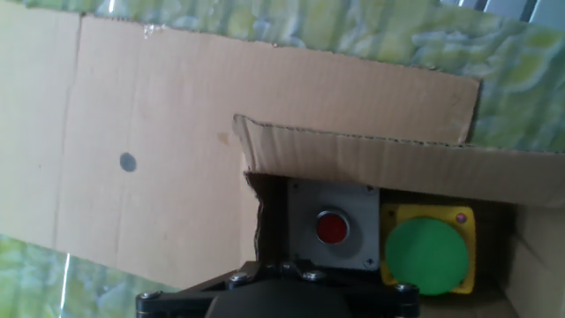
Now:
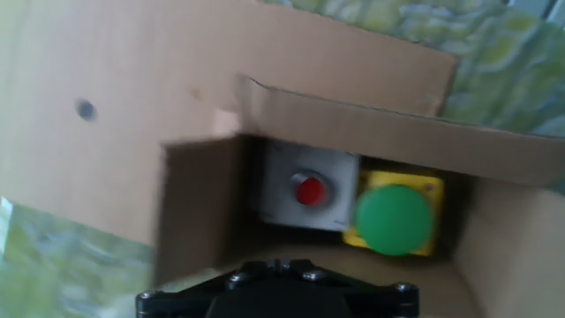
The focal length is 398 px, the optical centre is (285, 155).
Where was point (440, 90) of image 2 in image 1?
[466, 115]
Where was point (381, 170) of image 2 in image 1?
[407, 202]
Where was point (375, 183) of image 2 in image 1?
[401, 217]
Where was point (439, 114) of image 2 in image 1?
[467, 140]
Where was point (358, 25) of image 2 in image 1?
[372, 58]
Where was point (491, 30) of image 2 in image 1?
[513, 49]
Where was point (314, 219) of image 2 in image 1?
[342, 259]
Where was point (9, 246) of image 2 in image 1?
[69, 298]
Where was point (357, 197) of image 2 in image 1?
[384, 233]
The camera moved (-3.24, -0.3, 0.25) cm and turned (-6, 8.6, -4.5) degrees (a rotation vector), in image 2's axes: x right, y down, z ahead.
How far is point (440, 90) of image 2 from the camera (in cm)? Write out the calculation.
Same point in image 1: (466, 115)
Lens distortion: small
Without the rotation = (466, 115) rotated by (6, -8.6, 4.5) degrees = (404, 87)
Shift in x = 404 - 440 = -36 px
Pixels from centre = 404 - 285 = 119 px
Depth = (focal length * move right - pixels from centre * move ahead) / shift = (398 * (-3.24) - 119 * 0.25) / (-36) = (-1289.52 - 29.75) / (-36) = -1319.27 / (-36) = 36.6 cm
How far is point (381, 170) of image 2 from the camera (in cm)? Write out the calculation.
Same point in image 1: (407, 202)
Lens distortion: small
Without the rotation = (407, 202) rotated by (6, -8.6, 4.5) degrees = (341, 166)
Shift in x = 341 - 381 = -40 px
Pixels from centre = 341 - 285 = 56 px
Depth = (focal length * move right - pixels from centre * move ahead) / shift = (398 * (-3.24) - 56 * 0.25) / (-40) = (-1289.52 - 14) / (-40) = -1303.52 / (-40) = 32.6 cm
